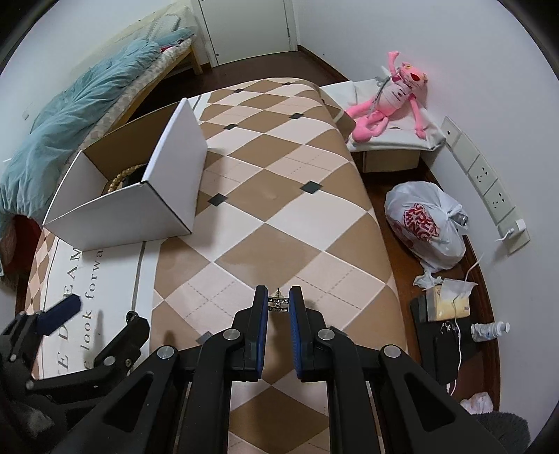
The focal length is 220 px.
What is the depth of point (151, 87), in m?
0.78
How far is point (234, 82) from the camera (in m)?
1.35
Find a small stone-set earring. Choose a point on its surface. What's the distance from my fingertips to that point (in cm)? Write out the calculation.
Where the fingertips would meet: at (279, 297), depth ≈ 12.9 cm
Small stone-set earring: at (278, 304), depth ≈ 13.0 cm
Forward = object depth − fingertip depth = 13.0 − 12.9 = 0.1 cm
Right of the fingertips ≈ 0.0 cm
Down from the fingertips ≈ 0.5 cm
Distance = √(forward² + right² + down²) = √(0.1² + 0.0² + 0.5²) = 0.5 cm
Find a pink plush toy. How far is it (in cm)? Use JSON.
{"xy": [391, 101], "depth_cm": 54.7}
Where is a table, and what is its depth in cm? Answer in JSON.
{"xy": [279, 216], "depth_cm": 17.1}
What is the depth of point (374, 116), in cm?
59.5
